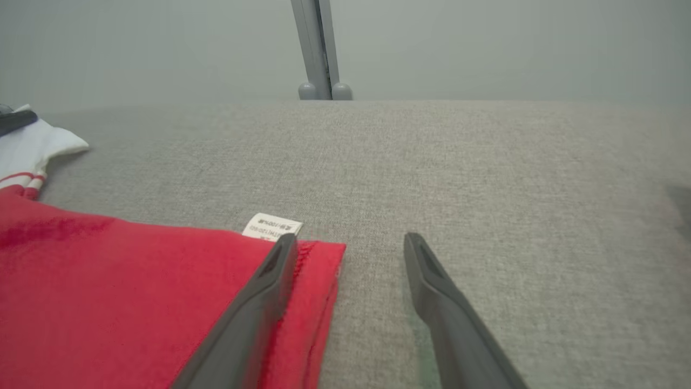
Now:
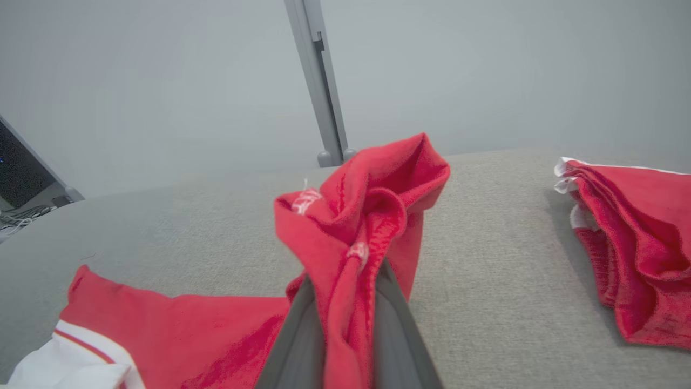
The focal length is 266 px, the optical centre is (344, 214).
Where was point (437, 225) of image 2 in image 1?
[460, 235]
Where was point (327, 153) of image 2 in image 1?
[311, 86]
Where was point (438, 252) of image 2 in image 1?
hidden
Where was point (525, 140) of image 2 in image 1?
[571, 99]
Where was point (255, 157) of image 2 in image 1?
[218, 84]
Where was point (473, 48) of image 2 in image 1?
out of view
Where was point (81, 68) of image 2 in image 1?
out of view
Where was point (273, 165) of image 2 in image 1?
[241, 97]
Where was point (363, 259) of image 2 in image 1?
moved
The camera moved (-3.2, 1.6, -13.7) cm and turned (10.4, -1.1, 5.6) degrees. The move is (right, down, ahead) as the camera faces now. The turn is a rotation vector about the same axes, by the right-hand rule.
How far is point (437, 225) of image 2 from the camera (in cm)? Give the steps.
Match in image 1: (460, 235)
Lens distortion: small
Corrected for the turn = (460, 235) rotated by (-10.4, 1.1, -5.6) degrees = (473, 273)
Shift in y = 273 - 225 = 48 px
Pixels from centre = 273 - 214 = 59 px
Depth = (focal length * move down - pixels from centre * move ahead) / shift = (266 * 1.6 - 59 * (-13.7)) / 48 = (425.6 - (-808.3)) / 48 = 1233.9 / 48 = 25.7 cm
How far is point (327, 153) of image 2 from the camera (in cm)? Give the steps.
Match in image 1: (311, 86)
Lens distortion: small
Corrected for the turn = (311, 86) rotated by (-10.4, 1.1, -5.6) degrees = (309, 145)
Shift in x = 309 - 327 = -18 px
Pixels from centre = 309 - 344 = -35 px
Depth = (focal length * move right - pixels from centre * move ahead) / shift = (266 * (-3.2) - (-35) * (-13.7)) / (-18) = (-851.2 - 479.5) / (-18) = -1330.7 / (-18) = 73.9 cm
